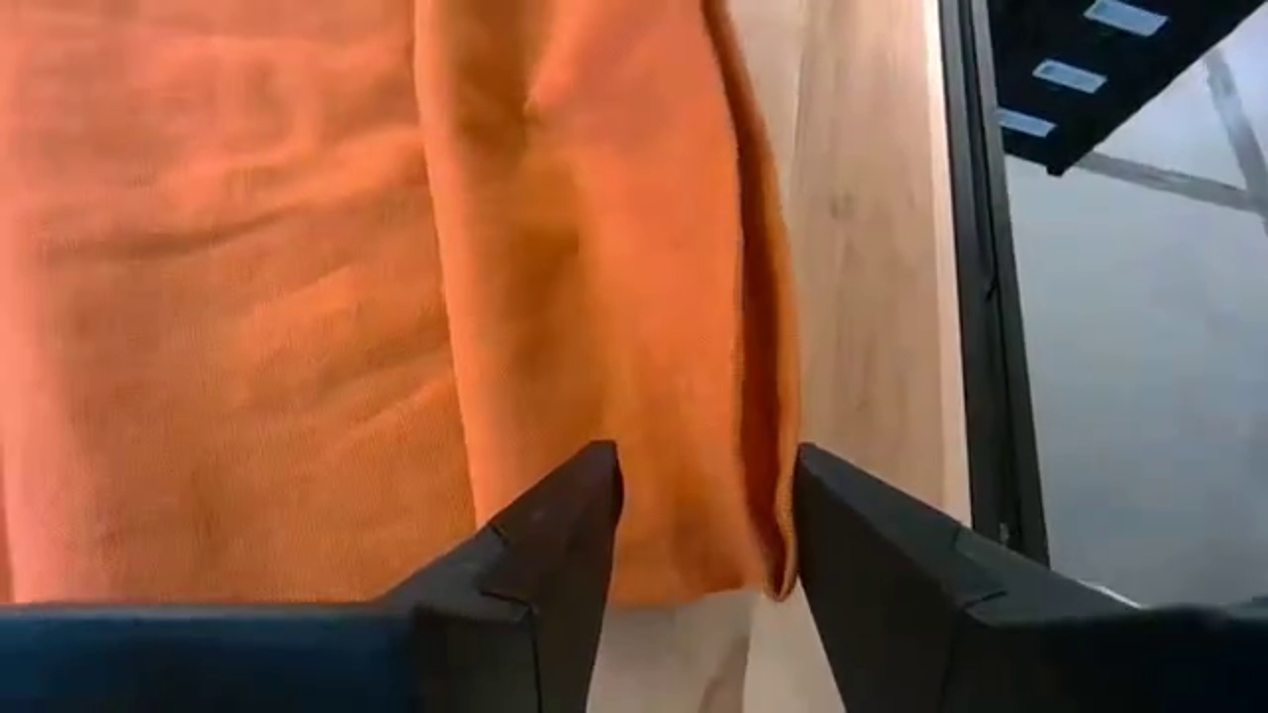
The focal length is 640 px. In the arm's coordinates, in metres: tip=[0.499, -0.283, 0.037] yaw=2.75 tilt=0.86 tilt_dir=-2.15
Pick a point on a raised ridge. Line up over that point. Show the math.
Raised ridge: at (674, 397)
Where the gripper would land: (663, 514)
Error right in the picture ≈ 0.001 m
Error up in the picture ≈ 0.023 m
Picture right, in the arm's axes = (cos(yaw), sin(yaw)) = (cos(2.75), sin(2.75)) = (-0.924, 0.382)
Picture up, in the arm's axes = (-sin(yaw), cos(yaw)) = (-0.382, -0.924)
Move = error right * picture right + error up * picture up = 0.001 * (-0.924, 0.382) + 0.023 * (-0.382, -0.924) = (-0.010, -0.021) m
Target = tip + move = (0.499, -0.283) + (-0.010, -0.021) = (0.489, -0.304) m
Length of the move = sqrt((-0.010)^2 + (-0.021)^2) = 0.023 m
Lined up to begin with (within 0.02 m)? 0.023 >= 0.02, so no
